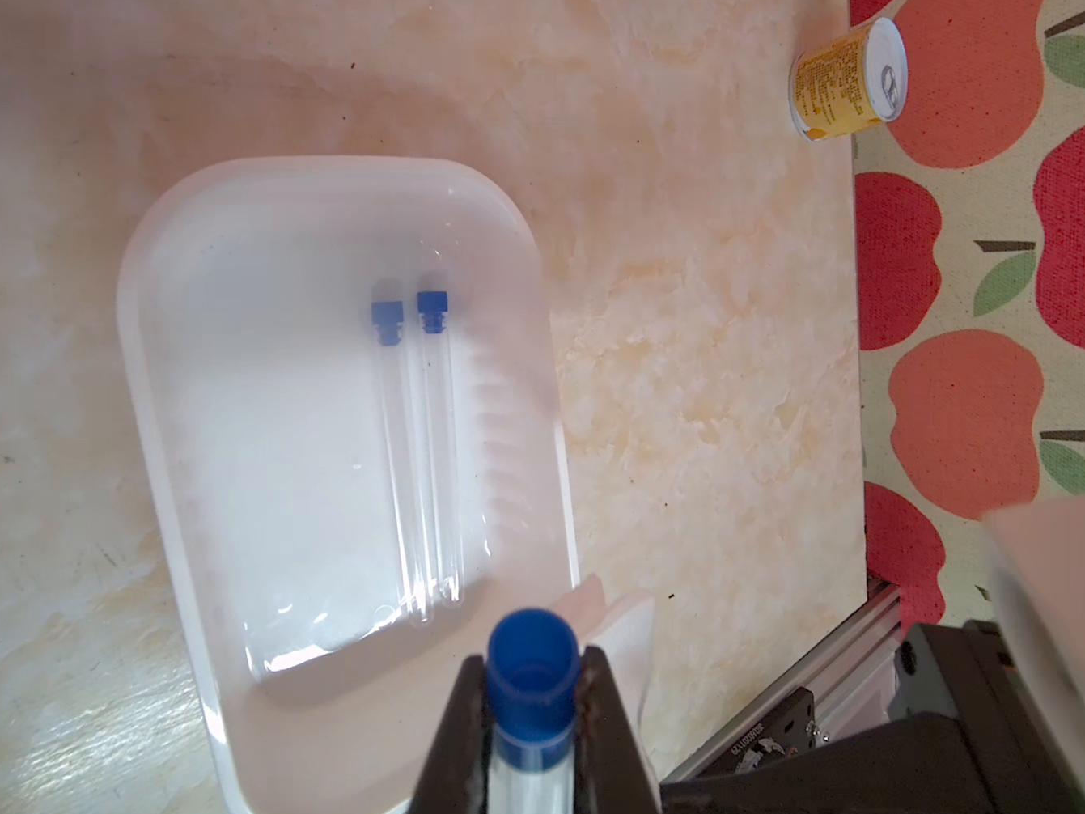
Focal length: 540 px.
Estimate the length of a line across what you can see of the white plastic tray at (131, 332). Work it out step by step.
Real span ≈ 16.2 cm
Edges: (161, 536), (563, 435)
Span in the image = √((563 − 161)² + (536 − 435)²) = 414 px
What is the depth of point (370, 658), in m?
0.278
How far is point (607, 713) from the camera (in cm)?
7.8
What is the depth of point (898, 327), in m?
0.608
